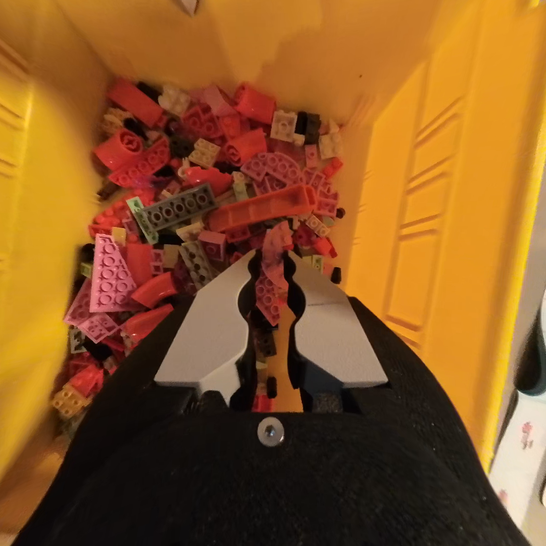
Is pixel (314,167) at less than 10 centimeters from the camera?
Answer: No
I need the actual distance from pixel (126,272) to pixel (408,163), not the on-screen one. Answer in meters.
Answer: 0.190 meters
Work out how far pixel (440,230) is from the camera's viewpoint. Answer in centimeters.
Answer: 9.8 centimeters
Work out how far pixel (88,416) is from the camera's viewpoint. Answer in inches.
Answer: 2.2 inches
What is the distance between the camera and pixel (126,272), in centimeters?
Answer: 16.0 centimeters
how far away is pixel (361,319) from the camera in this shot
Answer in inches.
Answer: 3.3 inches
